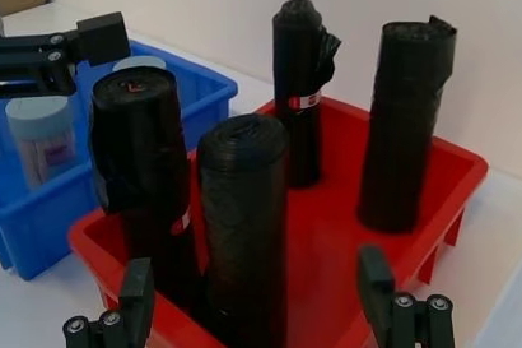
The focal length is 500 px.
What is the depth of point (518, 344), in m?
0.30
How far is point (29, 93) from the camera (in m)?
0.20
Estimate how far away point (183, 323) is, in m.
0.25
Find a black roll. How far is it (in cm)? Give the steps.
Pixel: (416, 52)
Endpoints: (371, 118), (433, 128)
Apparent size = √((433 − 371)² + (128 − 118)²) = 63 px
Real size ≈ 4.1 cm
Depth = focal length × real size / apparent size = 500 × 4.1 / 63 = 32.5 cm
